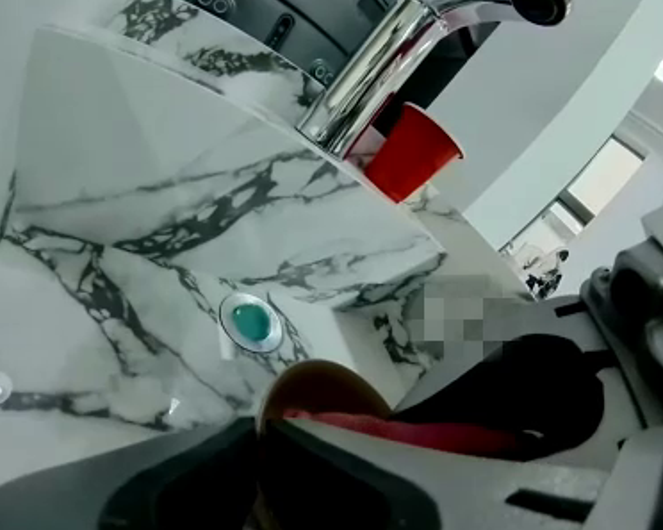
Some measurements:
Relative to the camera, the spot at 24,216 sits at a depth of 108 mm.
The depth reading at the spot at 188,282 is 191 mm.
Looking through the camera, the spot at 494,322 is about 138 mm away.
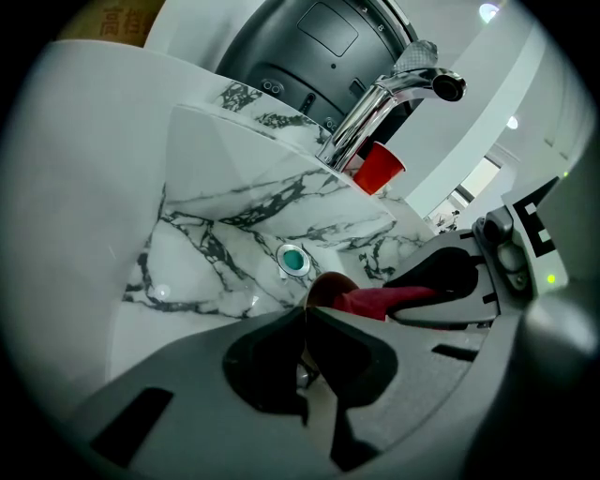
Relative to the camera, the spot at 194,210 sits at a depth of 164 mm.
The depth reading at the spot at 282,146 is 132 mm.
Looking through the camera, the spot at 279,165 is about 147 mm away.
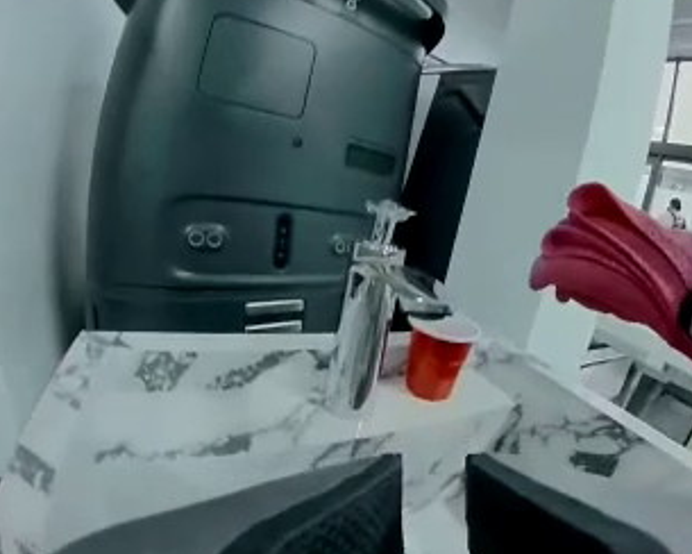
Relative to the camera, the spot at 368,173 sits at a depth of 612 mm.
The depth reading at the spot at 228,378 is 298 mm.
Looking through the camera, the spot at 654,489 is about 188 mm away.
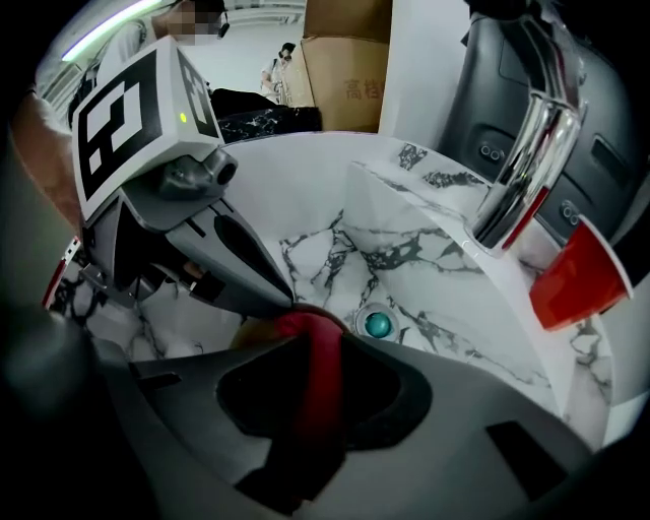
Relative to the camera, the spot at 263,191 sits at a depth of 205 mm.
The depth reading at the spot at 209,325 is 170 mm.
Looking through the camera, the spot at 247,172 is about 174 mm away.
